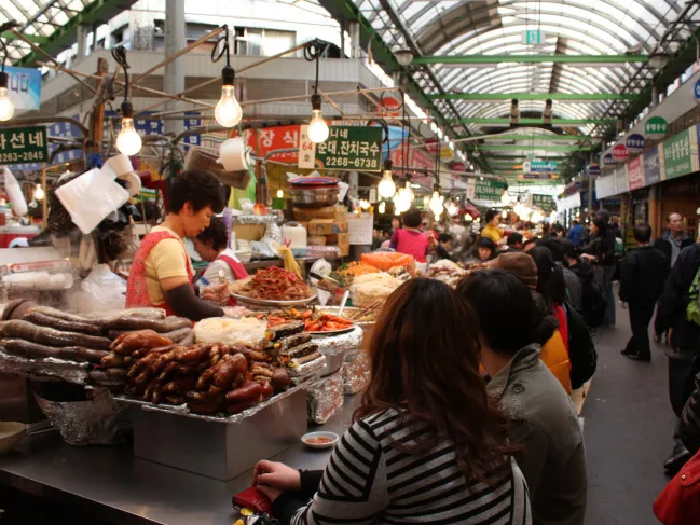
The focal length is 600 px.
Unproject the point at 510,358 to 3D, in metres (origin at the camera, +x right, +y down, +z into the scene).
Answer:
(0.60, 0.36, 2.24)

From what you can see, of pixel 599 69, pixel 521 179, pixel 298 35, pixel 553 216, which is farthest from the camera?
pixel 553 216

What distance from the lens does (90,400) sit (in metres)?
2.46

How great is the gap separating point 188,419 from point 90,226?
241 cm

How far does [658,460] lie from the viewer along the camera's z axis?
16.5ft

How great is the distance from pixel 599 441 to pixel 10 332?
491cm

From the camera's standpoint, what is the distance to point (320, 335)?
2.99m

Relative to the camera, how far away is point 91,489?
2168 millimetres

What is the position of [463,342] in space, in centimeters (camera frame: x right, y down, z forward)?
(28, 20, 148)

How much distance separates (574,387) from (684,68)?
16863 mm

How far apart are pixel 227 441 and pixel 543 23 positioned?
19.4 m

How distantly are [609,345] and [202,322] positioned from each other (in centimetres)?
868

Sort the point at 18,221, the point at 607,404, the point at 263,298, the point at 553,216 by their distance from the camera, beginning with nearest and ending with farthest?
the point at 263,298, the point at 607,404, the point at 18,221, the point at 553,216

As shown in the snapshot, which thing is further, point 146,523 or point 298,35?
point 298,35

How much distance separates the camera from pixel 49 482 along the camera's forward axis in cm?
223

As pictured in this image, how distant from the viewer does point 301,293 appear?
13.0 ft

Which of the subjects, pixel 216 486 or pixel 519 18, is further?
pixel 519 18

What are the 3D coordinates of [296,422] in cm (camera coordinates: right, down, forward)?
(-23, 68, 258)

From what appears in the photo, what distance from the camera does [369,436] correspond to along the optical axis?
1.38 m

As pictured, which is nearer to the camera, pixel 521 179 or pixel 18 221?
pixel 18 221

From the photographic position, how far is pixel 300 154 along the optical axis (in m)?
8.06

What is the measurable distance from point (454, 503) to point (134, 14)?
60.1 feet

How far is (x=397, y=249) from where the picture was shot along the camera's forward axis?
29.7 ft
